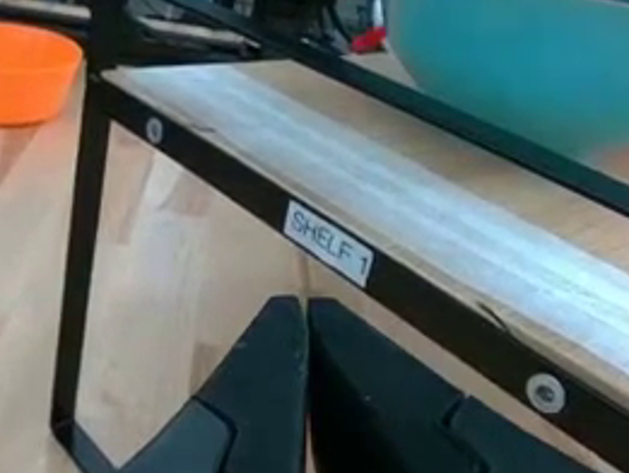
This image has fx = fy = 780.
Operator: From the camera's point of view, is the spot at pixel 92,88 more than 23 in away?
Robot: nope
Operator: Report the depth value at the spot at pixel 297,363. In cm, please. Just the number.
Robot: 8.5
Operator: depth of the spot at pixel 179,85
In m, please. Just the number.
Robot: 0.242
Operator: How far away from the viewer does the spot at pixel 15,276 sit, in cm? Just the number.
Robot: 38.9
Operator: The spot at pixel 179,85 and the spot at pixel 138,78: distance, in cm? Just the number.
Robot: 1.3
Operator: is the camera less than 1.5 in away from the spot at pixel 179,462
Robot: nope
